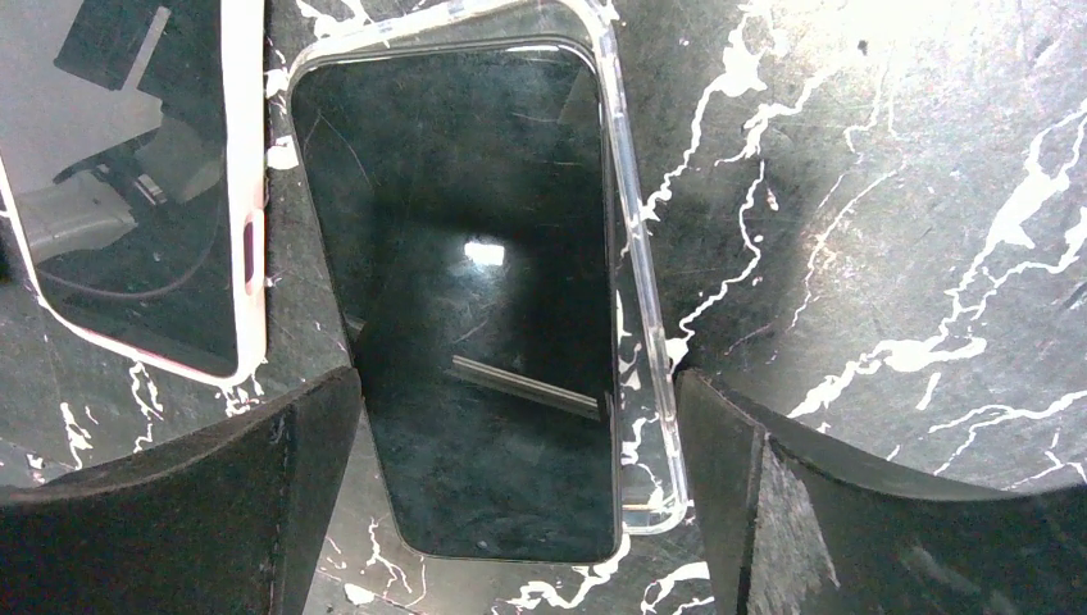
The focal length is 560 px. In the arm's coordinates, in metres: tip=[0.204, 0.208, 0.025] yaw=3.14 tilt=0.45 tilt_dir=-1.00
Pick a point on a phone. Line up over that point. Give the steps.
Phone: pixel (450, 133)
Where the gripper would land: (515, 378)
Offset right in the image ≈ -0.011 m
Offset up in the image ≈ 0.064 m
Image right, in the arm's axes = (cos(yaw), sin(yaw)) = (cos(3.14), sin(3.14)) = (-1.000, 0.002)
Image up, in the arm's axes = (-sin(yaw), cos(yaw)) = (-0.002, -1.000)
Move = offset right × image right + offset up × image up = -0.011 × (-1.000, 0.002) + 0.064 × (-0.002, -1.000) = (0.011, -0.064) m
New position = tip + move = (0.204, 0.208) + (0.011, -0.064) = (0.215, 0.144) m
Length of the move = √(0.011² + (-0.064)²) = 0.065 m
Lined up before moving (within 0.02 m)? 0.065 ≥ 0.02, so no
